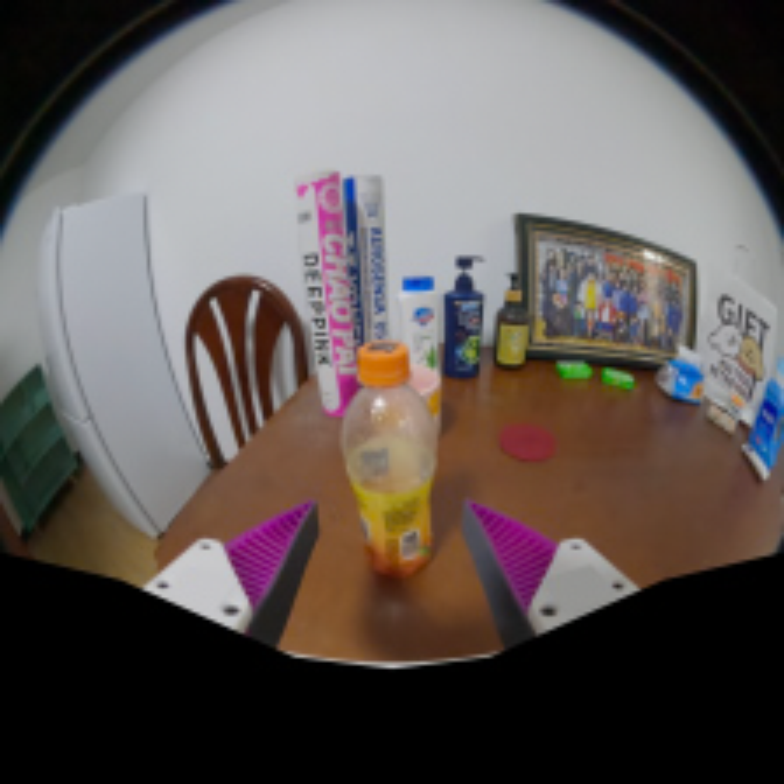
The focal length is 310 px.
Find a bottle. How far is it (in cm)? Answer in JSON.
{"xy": [386, 435], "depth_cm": 17.2}
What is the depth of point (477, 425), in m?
0.473
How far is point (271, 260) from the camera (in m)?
0.792
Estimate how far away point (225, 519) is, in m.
0.307
